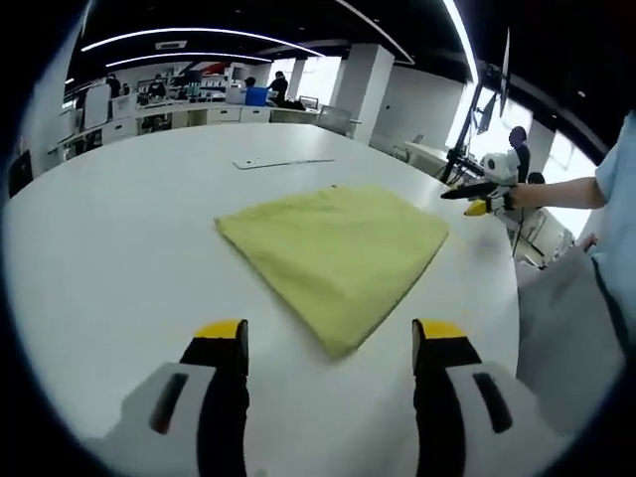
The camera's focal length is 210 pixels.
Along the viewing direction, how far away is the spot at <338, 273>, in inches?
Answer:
8
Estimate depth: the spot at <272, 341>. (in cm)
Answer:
14
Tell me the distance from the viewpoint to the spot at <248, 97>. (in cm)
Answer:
203
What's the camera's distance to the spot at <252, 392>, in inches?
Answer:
4
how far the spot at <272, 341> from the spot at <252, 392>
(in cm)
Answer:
5
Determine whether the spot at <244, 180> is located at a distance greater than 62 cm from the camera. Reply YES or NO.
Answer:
NO.
